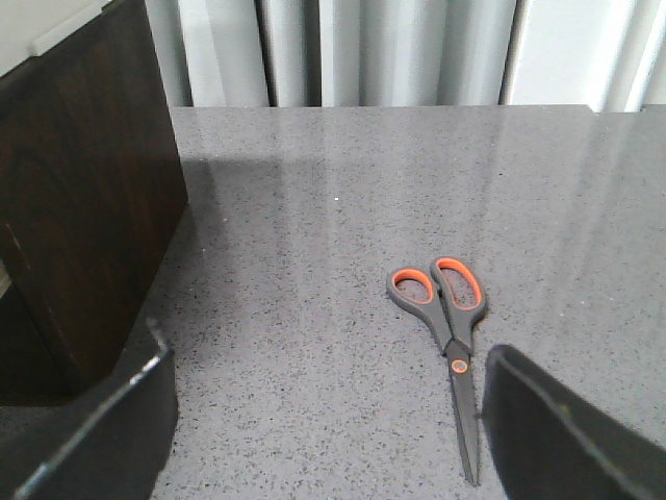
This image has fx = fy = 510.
Depth reading at the spot at [51, 205]? -> 29 cm
Please compare the spot at [30, 306] and the scissors seen at [449, 332] and say which is nearer to the camera. -> The spot at [30, 306]
Checking: how far is the spot at [138, 282] from my camera right now? -> 41 cm
At what distance from the camera does the spot at [226, 366] appear? -> 37 cm
How far apart, point to point, are the spot at [51, 205] and the scissors seen at [449, 332]? -> 27 cm
Determine whether the spot at [201, 391] is located at a distance greater than 70 cm from the camera. -> Nope
Q: distance between the spot at [138, 282] and the spot at [226, 366]? -> 10 cm
